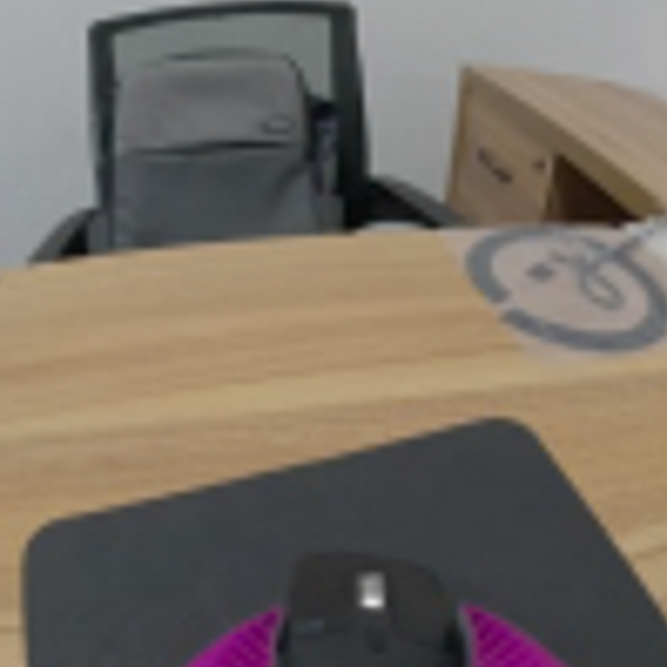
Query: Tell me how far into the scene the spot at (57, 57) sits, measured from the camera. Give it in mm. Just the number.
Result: 1261
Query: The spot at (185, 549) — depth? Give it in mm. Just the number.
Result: 228
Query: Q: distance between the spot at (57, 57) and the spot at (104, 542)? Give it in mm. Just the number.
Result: 1443
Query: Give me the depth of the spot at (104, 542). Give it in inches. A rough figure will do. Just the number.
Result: 9
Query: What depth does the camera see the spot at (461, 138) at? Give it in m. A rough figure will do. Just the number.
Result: 1.19
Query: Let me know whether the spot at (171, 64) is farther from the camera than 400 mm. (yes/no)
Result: Yes
